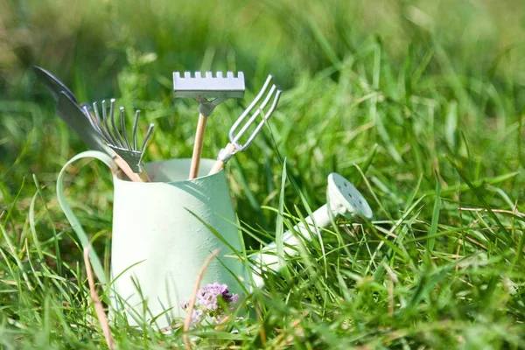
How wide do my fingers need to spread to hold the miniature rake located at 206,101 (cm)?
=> 4.2 centimetres
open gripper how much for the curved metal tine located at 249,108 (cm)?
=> 0.3 centimetres
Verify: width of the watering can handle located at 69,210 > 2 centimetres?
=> yep
